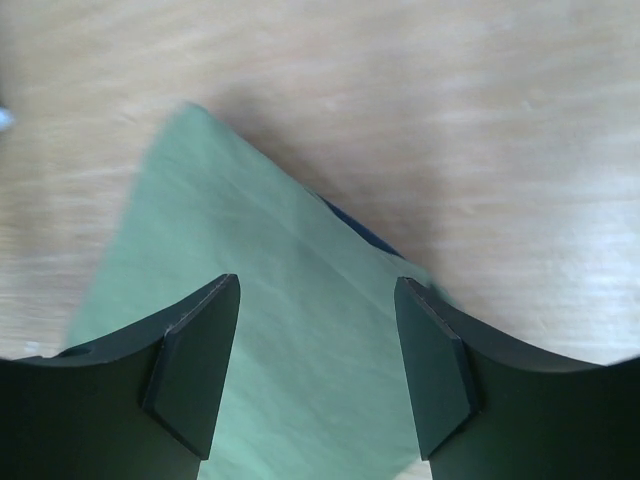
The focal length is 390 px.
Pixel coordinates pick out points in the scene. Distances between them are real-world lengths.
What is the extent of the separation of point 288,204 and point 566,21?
0.532 feet

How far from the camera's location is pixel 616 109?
0.179 m

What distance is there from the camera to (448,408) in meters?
0.089

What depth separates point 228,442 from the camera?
0.843 ft

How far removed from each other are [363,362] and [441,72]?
0.534 feet

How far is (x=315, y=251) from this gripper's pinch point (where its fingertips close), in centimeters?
7.3

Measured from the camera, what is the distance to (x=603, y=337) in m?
0.195

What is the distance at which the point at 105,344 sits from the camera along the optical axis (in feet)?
0.266

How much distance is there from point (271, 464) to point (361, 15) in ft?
0.907

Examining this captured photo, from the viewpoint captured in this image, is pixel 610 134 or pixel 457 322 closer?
pixel 457 322

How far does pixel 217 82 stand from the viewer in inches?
10.09

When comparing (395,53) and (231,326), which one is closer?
(231,326)

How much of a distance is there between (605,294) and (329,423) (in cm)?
16.4

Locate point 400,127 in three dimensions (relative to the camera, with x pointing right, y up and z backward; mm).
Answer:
(44, 62, -217)

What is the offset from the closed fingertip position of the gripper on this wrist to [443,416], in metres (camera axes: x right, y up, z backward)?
(0.032, -0.024, 0.056)

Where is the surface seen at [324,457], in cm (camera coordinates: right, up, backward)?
(0.2, -13.2, -23.5)

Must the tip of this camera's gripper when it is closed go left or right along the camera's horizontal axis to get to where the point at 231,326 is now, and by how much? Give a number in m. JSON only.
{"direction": "left", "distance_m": 0.030}

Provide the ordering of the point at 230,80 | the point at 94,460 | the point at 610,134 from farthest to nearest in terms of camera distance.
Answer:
1. the point at 230,80
2. the point at 610,134
3. the point at 94,460

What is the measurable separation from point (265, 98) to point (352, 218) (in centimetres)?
9.3

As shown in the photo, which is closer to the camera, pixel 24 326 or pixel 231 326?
pixel 231 326

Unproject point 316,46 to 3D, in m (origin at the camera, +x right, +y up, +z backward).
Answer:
(-0.003, 0.113, -0.228)

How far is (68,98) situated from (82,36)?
0.049 m

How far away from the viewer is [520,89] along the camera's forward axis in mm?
192

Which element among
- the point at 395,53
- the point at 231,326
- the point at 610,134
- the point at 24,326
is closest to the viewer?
the point at 231,326

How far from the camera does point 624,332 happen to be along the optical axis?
191mm

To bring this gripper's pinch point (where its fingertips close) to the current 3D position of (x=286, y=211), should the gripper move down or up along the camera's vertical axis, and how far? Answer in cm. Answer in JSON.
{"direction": "up", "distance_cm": 3.4}

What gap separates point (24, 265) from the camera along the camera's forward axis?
364 mm
